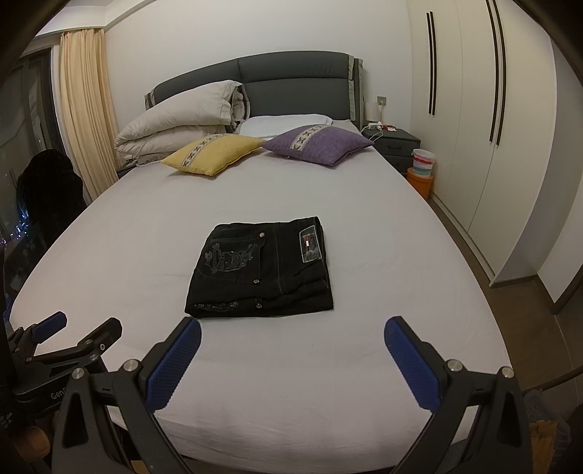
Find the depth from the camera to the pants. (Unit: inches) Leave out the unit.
15.4
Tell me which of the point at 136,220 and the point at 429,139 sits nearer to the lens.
point at 136,220
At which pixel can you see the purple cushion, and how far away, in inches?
317,144, 32.5 inches
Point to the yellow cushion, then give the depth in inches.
213,153, 34.4 inches
